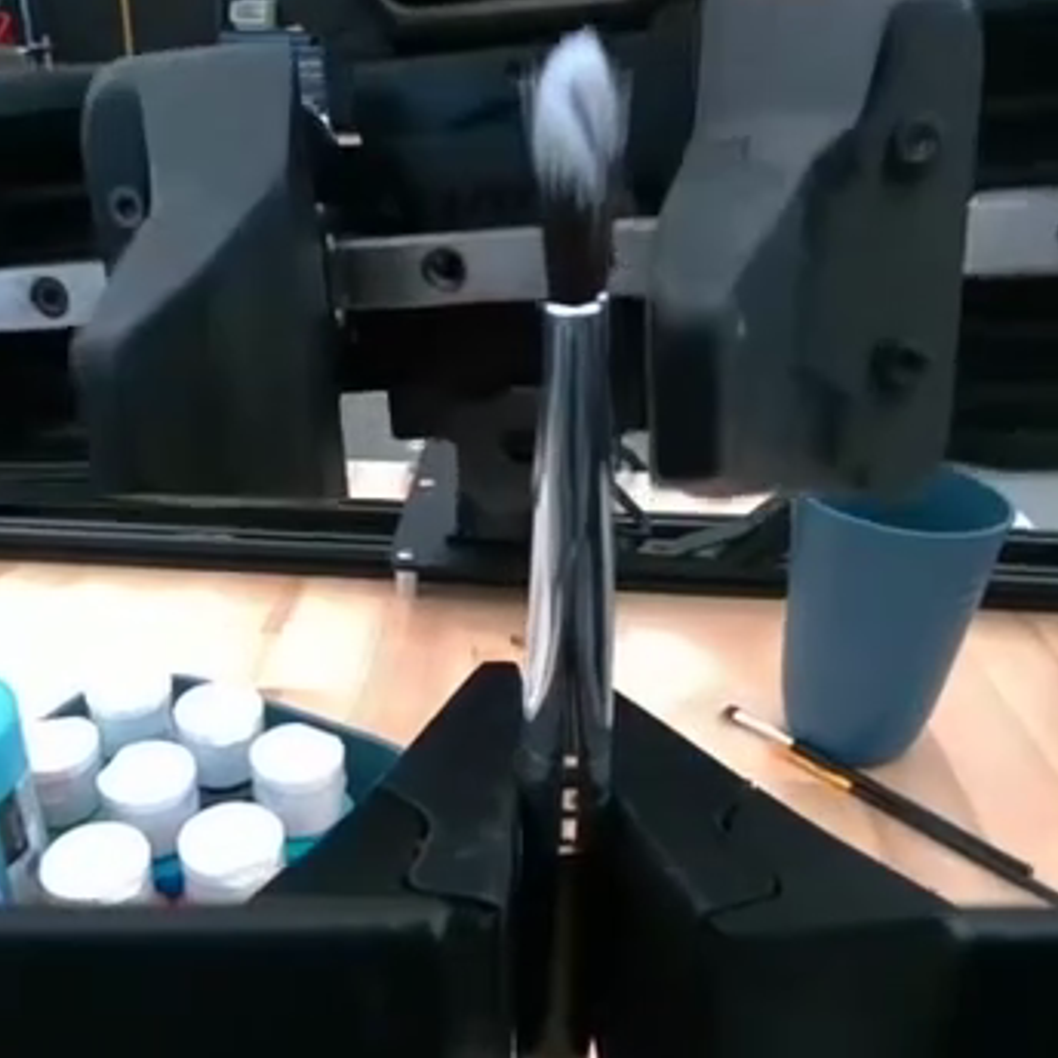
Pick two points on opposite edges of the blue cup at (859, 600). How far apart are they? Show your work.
True size ≈ 7.2 cm
Edge pixels: (793, 574), (961, 641)
Size in the image = √((961 − 793)² + (641 − 574)²) = 181 px
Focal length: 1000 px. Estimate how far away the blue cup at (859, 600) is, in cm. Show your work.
Depth = focal length × true size ÷ size in the image = 1000 × 7.2 ÷ 181 = 39.8 cm
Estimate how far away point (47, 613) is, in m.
0.56
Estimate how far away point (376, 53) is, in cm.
14.7
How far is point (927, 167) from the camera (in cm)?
10.7
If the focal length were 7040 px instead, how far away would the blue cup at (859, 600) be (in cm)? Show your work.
Depth = focal length × true size ÷ size in the image = 7040 × 7.2 ÷ 181 = 280.0 cm
